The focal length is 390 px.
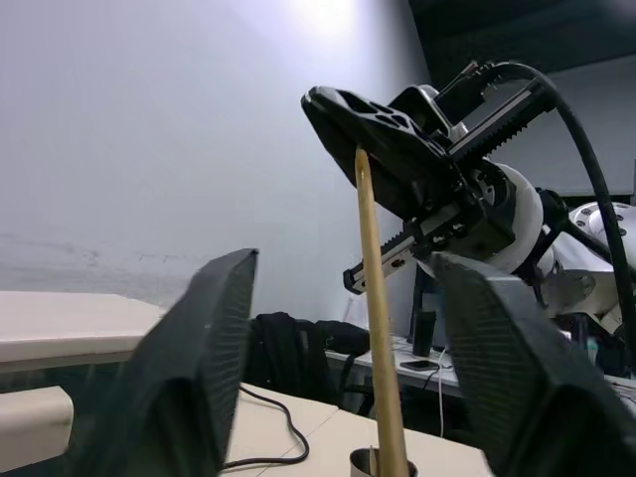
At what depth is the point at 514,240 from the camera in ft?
0.631

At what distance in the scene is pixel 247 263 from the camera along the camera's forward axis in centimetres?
9.1

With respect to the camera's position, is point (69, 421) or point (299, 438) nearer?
point (69, 421)

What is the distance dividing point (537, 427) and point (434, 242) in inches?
5.12

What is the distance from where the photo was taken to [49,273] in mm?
662

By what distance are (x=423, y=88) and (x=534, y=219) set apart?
0.088 metres

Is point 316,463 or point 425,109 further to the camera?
point 316,463

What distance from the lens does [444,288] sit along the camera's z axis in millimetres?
90

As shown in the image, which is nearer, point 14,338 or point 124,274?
point 14,338

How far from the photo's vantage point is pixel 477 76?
0.654ft

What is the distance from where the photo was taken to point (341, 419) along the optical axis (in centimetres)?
67.7

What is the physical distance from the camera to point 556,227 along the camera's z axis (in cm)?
22.4

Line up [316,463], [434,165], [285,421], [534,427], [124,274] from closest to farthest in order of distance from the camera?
[534,427] < [434,165] < [316,463] < [285,421] < [124,274]

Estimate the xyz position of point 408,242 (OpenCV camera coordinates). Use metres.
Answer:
(0.045, 0.001, 0.192)

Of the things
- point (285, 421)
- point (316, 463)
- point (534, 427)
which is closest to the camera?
point (534, 427)

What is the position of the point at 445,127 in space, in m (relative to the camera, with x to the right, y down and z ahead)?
(0.067, -0.059, 0.204)

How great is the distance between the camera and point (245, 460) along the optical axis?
1.509 ft

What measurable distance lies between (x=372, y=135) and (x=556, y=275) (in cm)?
18.6

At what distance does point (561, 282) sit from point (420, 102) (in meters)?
0.161

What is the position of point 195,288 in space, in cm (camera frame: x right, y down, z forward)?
(-2.4, 0.9, 7.7)

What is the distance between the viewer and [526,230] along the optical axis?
0.193 metres

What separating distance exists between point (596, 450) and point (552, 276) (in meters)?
0.232

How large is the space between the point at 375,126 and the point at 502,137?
0.064m
